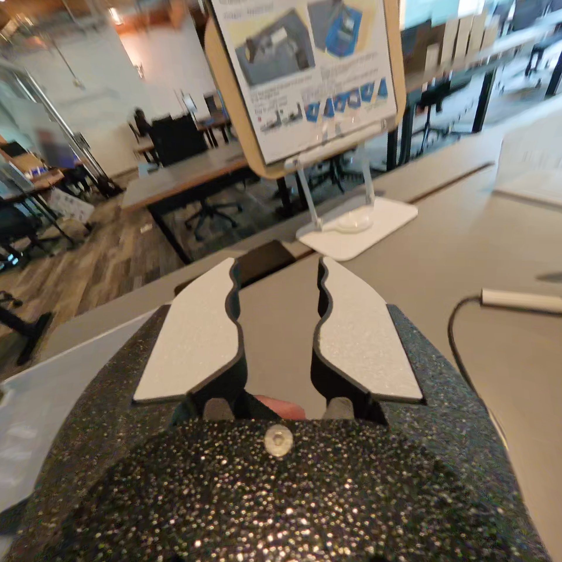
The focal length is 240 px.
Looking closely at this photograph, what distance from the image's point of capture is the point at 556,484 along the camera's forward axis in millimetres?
182

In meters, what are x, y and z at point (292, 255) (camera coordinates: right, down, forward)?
(0.025, -0.054, 0.490)

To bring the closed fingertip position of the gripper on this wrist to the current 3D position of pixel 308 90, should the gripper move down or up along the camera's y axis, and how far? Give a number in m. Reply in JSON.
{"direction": "up", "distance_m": 0.314}

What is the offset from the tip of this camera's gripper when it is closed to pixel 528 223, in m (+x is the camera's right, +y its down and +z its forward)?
(0.408, -0.083, 0.246)

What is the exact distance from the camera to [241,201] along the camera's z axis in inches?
114.74

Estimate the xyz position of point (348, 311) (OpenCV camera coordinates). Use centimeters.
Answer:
(2.5, 1.1, 8.8)

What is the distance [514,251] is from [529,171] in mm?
185

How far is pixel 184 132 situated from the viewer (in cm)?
241.3

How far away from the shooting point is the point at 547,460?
0.193 m

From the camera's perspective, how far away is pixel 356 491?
4.2cm

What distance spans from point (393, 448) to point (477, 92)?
17.649 feet

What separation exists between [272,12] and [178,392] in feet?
1.711

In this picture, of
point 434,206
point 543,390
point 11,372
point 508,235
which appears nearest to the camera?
point 543,390

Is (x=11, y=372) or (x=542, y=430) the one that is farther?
(x=11, y=372)

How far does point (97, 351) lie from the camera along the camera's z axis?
11.71 inches

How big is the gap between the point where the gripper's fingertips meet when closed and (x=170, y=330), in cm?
7.8

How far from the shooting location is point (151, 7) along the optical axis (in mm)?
4565

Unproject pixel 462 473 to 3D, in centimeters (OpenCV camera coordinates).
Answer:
(3.7, 3.9, 4.8)

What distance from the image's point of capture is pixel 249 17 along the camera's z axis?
0.347 meters

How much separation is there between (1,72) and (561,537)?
8.123 m

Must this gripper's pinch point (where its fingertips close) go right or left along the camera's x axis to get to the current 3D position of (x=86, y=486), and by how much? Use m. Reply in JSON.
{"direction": "left", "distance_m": 0.037}

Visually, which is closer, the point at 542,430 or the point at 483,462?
the point at 483,462

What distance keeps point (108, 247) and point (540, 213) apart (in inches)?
143.53

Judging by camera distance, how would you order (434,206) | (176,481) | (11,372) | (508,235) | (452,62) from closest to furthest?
(176,481) < (508,235) < (434,206) < (11,372) < (452,62)

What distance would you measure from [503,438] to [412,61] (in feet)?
9.602

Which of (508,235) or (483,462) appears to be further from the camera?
(508,235)

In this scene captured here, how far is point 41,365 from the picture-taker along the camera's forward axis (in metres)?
0.279
